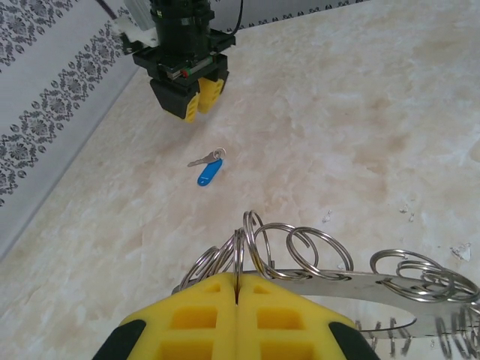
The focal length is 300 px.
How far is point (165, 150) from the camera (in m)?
0.48
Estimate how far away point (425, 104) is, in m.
0.34
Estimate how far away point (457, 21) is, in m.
0.40
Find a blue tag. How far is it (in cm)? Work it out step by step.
Pixel: (212, 168)
Opposite edges: (200, 185), (217, 160)
Size in the image = √((217 − 200)² + (185 − 160)²) = 30 px
Actual size ≈ 4.3 cm
Depth = focal length × actual size / size in the image = 300 × 4.3 / 30 = 43.0 cm
